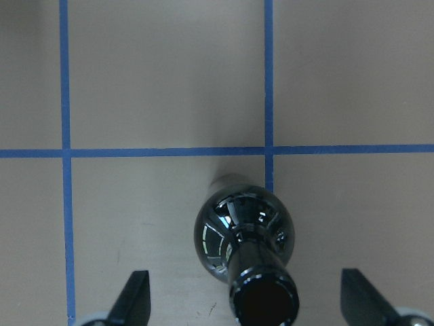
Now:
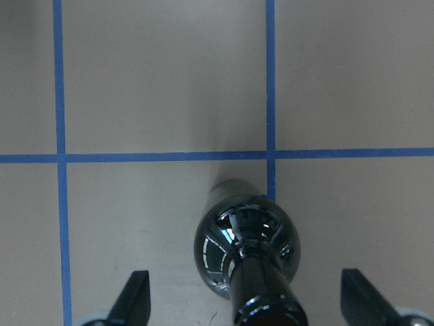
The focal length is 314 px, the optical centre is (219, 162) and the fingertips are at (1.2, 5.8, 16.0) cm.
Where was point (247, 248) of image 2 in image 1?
[244, 233]
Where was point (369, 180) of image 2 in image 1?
[365, 176]
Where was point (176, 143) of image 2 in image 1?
[177, 139]
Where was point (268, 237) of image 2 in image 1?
[264, 222]
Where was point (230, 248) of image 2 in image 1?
[227, 232]
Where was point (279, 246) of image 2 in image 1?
[275, 232]
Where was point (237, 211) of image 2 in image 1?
[235, 199]
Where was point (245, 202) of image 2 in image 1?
[243, 190]
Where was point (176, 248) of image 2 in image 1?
[177, 241]
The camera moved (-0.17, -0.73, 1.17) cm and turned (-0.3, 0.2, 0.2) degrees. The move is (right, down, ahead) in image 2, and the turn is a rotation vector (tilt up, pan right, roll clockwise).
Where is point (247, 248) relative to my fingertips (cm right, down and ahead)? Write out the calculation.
Same point in image 1: (244, 233)
Lens distortion: small
Corrected for the turn = (244, 233) rotated by (0.3, -0.2, -0.2) degrees = (243, 231)
Parallax in y = 231 - 248 = -17 px
Pixels from centre = 231 - 162 = 69 px
Depth = (focal length * move down - pixels from centre * move ahead) / parallax = (314 * (-0.73) - 69 * 1.17) / (-17) = (-229.22 - 80.73) / (-17) = -309.95 / (-17) = 18.2 cm
Right of the camera = (x - centre x) * depth / focal length = (247 - 219) * 18.2 / 314 = 1.6 cm
Down from the camera = (y - centre y) * depth / focal length = (248 - 162) * 18.2 / 314 = 5.0 cm
From the fingertips = (right, down, depth) - fingertips = (1.6, 5.0, 18.2) - (1.2, 5.8, 16.0) = (0.4, -0.8, 2.2) cm
Would closing now pinch that exact spot? no
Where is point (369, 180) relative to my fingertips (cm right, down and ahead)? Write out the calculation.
Same point in image 1: (365, 176)
Lens distortion: small
Corrected for the turn = (365, 176) rotated by (0.3, -0.2, -0.2) degrees = (364, 174)
Parallax in y = 174 - 180 = -6 px, too small to triangulate
Depth by eye ~ 36.2 cm
Right of the camera ~ 17.2 cm
Down from the camera ~ 2.2 cm
From the fingertips = (right, down, depth) - fingertips = (17.2, 2.2, 36.2) - (1.2, 5.8, 16.0) = (16.0, -3.6, 20.2) cm
Would closing now pinch that exact spot? no
